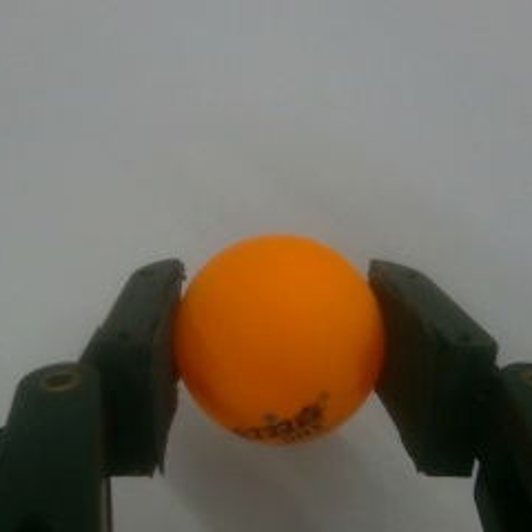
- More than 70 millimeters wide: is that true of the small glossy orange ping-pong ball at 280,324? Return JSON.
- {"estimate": false}
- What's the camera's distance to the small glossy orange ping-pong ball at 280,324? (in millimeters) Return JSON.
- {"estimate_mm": 71}
